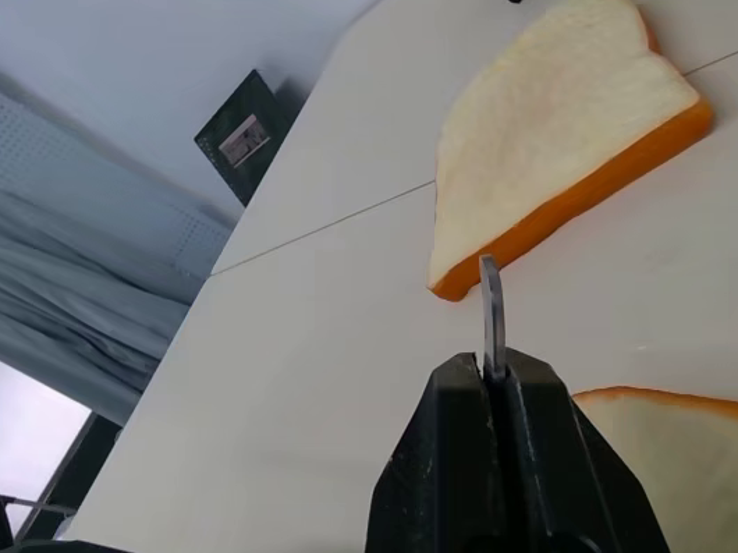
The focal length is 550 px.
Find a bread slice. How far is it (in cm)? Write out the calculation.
Position in the image: (581, 107)
Edges: (437, 203), (657, 51)
Size in the image = √((657 - 437)² + (203 - 51)²) = 267 px
Actual size ≈ 10.2 cm
Depth = focal length · actual size / size in the image = 550 · 10.2 / 267 = 21.0 cm
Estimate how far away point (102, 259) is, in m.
1.155
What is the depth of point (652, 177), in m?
0.174
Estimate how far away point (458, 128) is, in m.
0.266
